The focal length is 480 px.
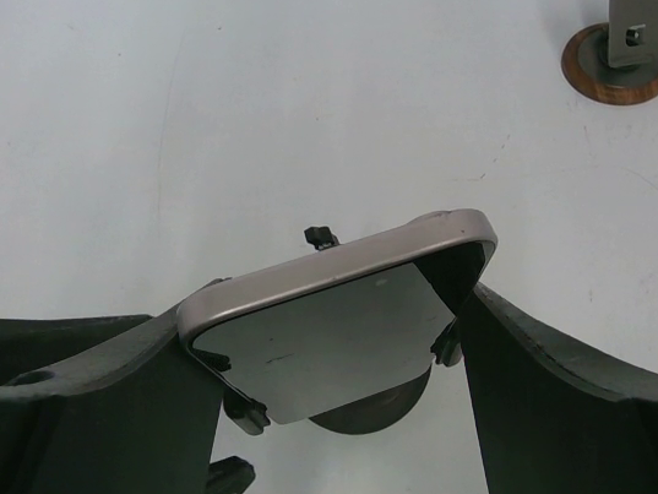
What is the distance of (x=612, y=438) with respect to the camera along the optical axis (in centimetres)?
6.1

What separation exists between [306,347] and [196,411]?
31 mm

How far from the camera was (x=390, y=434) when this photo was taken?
1.095 ft

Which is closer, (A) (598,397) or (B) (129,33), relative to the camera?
(A) (598,397)

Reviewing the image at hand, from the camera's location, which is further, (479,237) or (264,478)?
(264,478)

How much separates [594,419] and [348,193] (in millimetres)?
357

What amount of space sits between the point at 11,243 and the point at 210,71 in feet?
0.83

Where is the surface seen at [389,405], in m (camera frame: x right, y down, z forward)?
(0.042, 0.111, 0.335)

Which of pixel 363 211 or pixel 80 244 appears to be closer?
pixel 363 211

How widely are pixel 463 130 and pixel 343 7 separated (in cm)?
20.2

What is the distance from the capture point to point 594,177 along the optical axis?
0.38 meters

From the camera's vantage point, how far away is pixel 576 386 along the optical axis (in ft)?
0.23

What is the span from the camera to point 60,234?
17.63 inches

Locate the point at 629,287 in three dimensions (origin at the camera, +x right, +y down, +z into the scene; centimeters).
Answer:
(22.3, 3.0, 34.4)

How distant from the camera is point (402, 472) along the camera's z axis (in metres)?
0.32

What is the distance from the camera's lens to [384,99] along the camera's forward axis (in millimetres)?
448

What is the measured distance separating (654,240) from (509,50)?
220 mm

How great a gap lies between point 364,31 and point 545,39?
178mm

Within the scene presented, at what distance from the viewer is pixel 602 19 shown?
445 millimetres

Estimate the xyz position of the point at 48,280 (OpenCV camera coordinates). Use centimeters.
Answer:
(-24.7, 2.9, 43.0)

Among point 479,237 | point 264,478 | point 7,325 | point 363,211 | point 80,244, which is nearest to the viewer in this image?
point 479,237

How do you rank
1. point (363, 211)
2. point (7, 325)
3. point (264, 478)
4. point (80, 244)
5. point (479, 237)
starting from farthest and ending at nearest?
point (80, 244) → point (363, 211) → point (264, 478) → point (7, 325) → point (479, 237)

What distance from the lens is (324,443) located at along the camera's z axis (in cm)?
33.9
